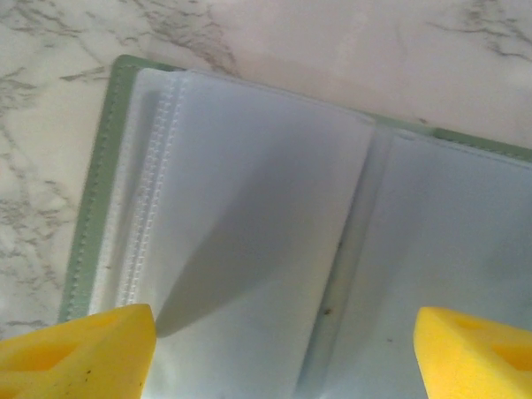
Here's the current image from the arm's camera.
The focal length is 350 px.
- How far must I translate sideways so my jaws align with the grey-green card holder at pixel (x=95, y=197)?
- left by 6.6 cm
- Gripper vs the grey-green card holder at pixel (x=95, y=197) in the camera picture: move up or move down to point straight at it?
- up
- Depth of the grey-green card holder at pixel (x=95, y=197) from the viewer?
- about 12.0 cm
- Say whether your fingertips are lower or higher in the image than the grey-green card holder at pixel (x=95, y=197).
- lower
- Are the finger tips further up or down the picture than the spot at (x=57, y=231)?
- down
